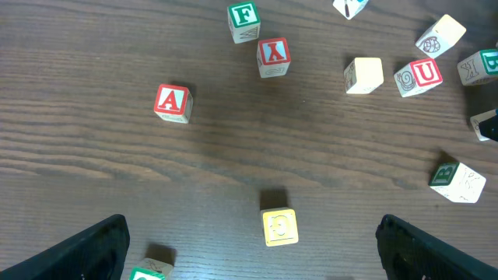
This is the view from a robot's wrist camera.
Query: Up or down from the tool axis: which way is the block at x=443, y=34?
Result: Up.
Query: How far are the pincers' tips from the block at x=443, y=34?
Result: 32.4 cm.
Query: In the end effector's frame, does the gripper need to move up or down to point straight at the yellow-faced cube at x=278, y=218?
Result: Down.
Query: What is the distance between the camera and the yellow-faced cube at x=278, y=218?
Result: 23.2 cm.
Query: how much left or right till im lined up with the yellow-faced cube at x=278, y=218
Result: 2.7 cm to the right.
